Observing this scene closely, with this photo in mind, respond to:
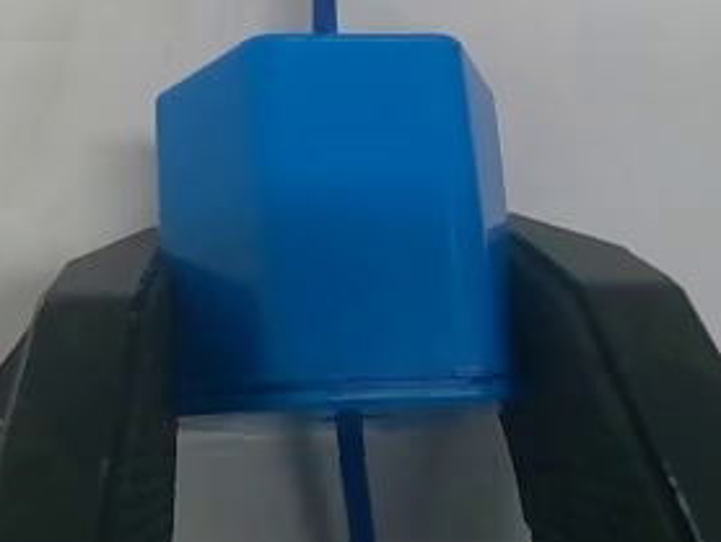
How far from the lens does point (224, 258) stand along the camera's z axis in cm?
8.4

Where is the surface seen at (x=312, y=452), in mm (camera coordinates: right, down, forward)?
(-5, 17, 100)

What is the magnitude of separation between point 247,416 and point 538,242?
28mm

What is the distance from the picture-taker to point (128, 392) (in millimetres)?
70

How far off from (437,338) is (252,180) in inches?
0.75

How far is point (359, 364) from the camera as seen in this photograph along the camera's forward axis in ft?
0.264

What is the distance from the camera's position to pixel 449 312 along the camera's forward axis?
8.2 centimetres

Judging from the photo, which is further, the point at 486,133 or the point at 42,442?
the point at 486,133

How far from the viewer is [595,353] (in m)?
0.075

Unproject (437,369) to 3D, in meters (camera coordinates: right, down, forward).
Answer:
(0.006, 0.007, 0.081)

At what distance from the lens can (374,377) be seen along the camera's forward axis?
3.17 inches

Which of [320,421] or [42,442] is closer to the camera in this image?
[42,442]

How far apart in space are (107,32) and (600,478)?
7.4cm

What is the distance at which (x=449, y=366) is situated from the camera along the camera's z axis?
0.267 ft

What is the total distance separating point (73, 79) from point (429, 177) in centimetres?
5.0

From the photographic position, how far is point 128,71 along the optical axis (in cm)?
11.3

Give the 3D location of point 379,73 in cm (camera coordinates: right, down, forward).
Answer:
(0.2, -1.7, 8.5)

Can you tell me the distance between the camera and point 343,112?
0.275 ft

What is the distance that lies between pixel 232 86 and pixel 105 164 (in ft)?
0.102
